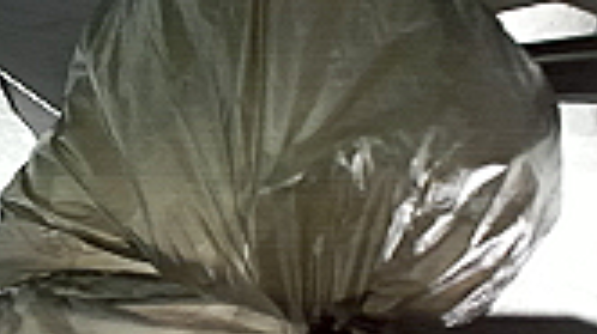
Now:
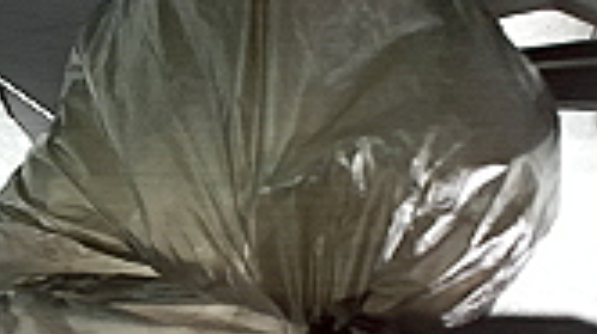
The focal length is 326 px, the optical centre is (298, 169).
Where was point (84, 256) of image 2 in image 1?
[86, 253]
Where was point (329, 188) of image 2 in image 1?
[328, 188]
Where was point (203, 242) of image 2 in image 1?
[203, 241]
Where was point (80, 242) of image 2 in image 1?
[82, 238]
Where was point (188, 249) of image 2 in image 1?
[189, 248]
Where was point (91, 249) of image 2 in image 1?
[92, 245]
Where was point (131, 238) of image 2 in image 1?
[131, 236]
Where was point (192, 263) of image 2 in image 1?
[192, 262]
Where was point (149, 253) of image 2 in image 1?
[149, 250]
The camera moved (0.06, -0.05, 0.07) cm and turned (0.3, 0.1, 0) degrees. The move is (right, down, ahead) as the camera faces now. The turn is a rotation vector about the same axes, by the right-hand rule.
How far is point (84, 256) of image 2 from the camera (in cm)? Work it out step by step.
In image 1: (86, 253)
Lens distortion: small
Without the rotation = (86, 253) rotated by (-0.3, -0.1, 0) degrees = (85, 255)
Disparity in x = 85 - 84 = 1 px, too small to triangulate
Depth by eye ~ 15.9 cm
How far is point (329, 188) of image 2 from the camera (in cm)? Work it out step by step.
In image 1: (328, 188)
Lens distortion: small
Without the rotation = (328, 188) rotated by (-0.3, -0.1, 0) degrees = (327, 190)
Disparity in x = 327 - 329 = -2 px, too small to triangulate
Depth by eye ~ 12.8 cm
